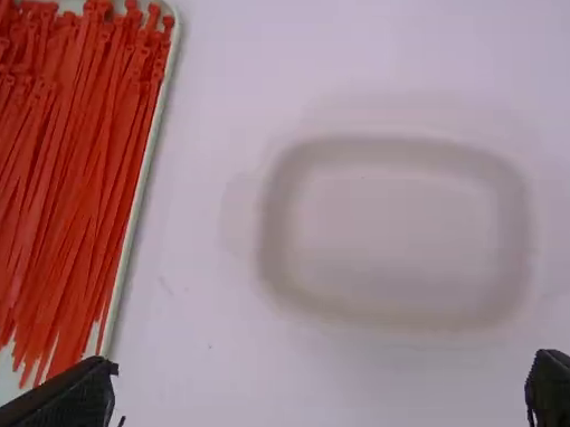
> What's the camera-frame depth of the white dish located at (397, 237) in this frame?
Around 12.9 inches
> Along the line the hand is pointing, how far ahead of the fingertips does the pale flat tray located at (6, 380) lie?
Around 7.0 inches
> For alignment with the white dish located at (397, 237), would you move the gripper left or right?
Right
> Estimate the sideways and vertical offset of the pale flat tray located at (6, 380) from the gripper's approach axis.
9.7 inches to the left and 7.5 inches down
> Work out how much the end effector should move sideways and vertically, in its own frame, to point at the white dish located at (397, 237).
2.2 inches to the right and 3.3 inches down
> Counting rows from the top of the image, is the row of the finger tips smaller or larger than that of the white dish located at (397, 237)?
Larger
